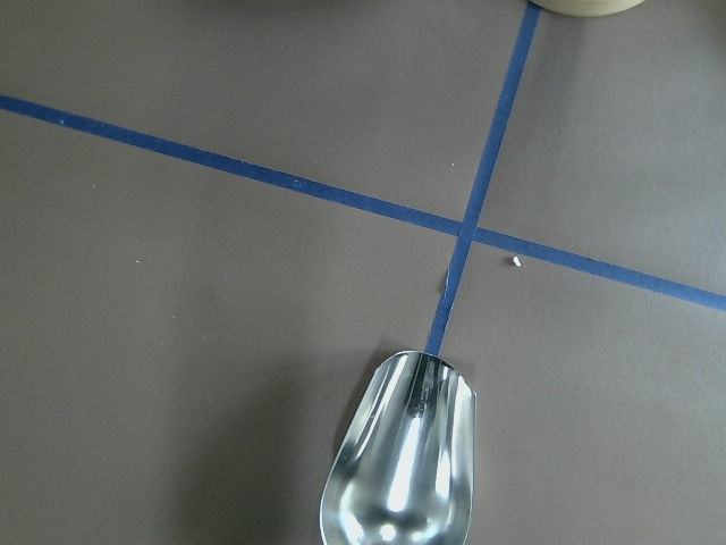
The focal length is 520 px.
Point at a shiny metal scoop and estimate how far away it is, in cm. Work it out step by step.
Location: (399, 487)
Opposite edges: (342, 447), (474, 450)
Size in the image = √((474 - 342)² + (450 - 447)²) = 132 px
Physical size ≈ 9.1 cm
Distance = focal length × physical size / size in the image = 520 × 9.1 / 132 = 35.8 cm
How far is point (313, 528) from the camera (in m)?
0.374
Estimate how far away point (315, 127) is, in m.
0.357
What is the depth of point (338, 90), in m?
0.355
